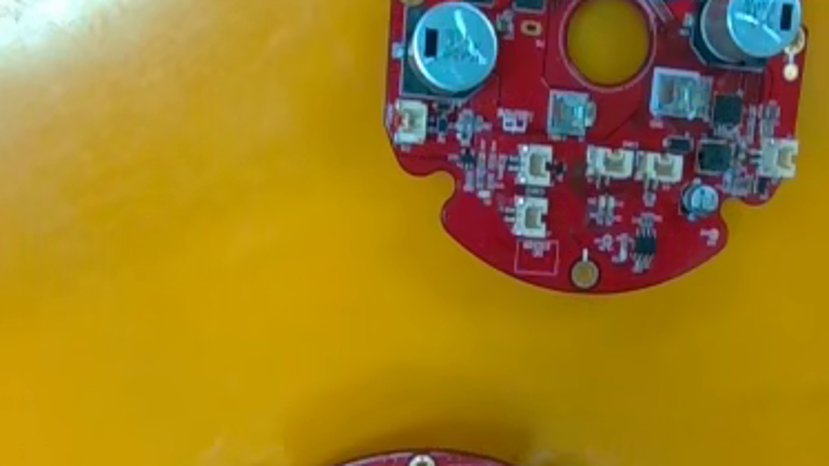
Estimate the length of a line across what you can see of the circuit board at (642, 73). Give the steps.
True span ≈ 9.1 cm
Edges: (388, 60), (802, 82)
Span in the image = √((802 - 388)² + (82 - 60)²) = 415 px
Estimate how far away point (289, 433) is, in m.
0.213
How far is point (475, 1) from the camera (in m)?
0.177
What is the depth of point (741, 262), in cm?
21.7
